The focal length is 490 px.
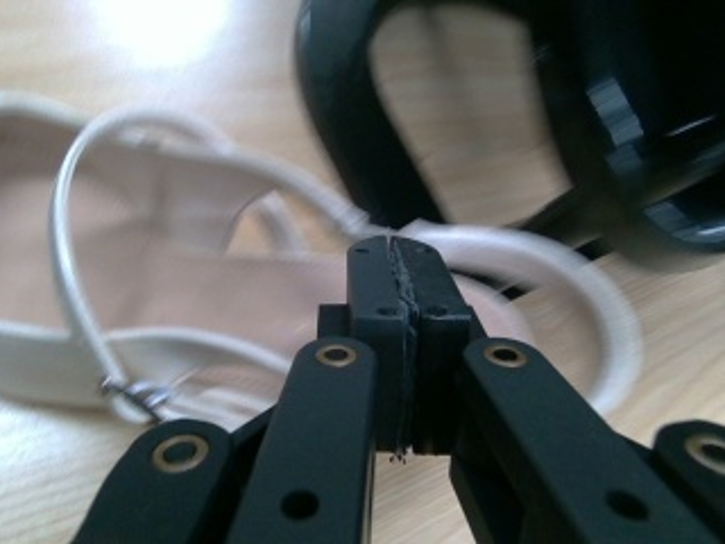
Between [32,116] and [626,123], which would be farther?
[32,116]

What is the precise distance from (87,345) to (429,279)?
0.075 metres

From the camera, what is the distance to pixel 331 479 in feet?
0.170

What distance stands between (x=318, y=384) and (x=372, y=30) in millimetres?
240

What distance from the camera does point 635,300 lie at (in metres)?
0.281

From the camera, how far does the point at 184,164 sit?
0.162 m

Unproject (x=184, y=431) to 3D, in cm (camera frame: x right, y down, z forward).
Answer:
(-2.3, 2.0, 6.1)

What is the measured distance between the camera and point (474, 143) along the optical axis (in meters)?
0.275

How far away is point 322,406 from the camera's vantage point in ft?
0.209

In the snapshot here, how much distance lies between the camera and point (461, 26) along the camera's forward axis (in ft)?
1.036

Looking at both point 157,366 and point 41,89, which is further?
point 41,89

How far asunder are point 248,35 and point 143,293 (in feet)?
0.463

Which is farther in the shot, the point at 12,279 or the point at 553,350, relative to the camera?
the point at 553,350

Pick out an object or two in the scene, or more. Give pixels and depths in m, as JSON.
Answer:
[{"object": "pale sandal", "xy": [30, 282], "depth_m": 0.154}, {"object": "black rack", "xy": [587, 125], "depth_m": 0.124}]

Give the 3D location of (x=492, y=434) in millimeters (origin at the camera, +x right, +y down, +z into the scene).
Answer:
(17, 22, 66)

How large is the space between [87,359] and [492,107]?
261 mm

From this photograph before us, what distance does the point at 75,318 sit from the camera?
0.334 ft

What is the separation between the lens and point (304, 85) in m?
0.231
